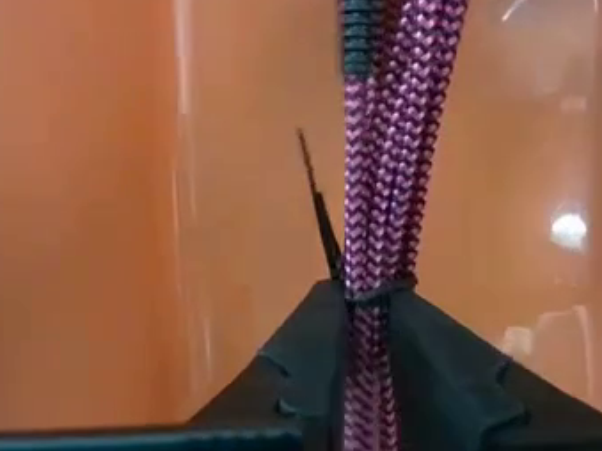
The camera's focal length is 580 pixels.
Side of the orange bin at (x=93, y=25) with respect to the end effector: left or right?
left
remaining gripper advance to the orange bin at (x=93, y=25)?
50 mm
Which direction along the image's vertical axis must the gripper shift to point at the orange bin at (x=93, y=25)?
up
